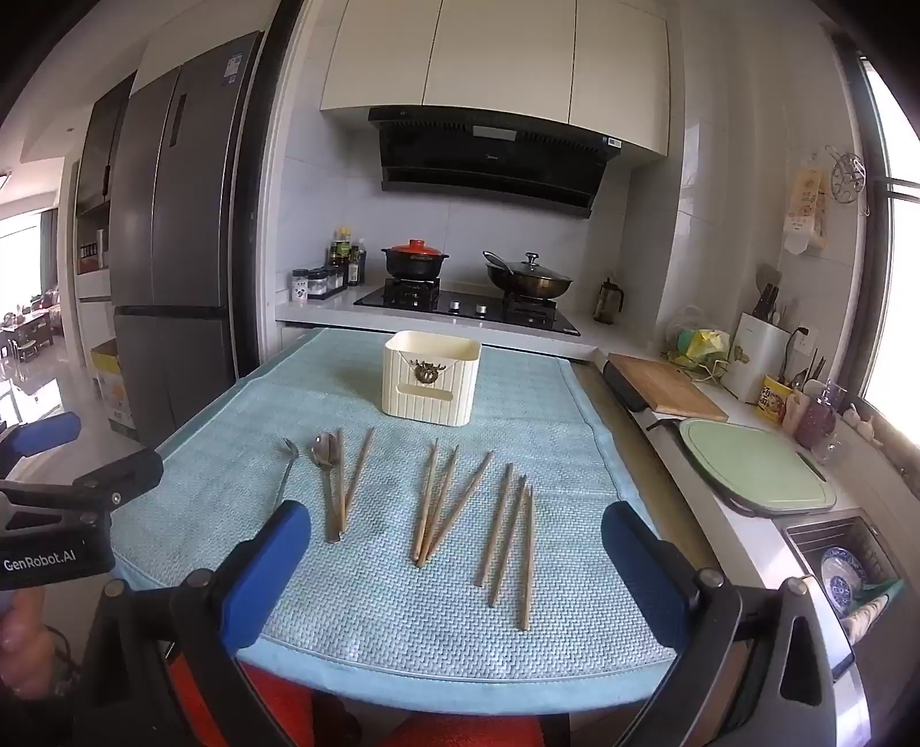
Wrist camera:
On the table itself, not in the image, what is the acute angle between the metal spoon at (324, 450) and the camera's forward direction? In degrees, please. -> 18
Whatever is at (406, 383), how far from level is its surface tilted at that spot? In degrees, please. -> 88
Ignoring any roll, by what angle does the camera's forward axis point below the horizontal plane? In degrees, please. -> 22
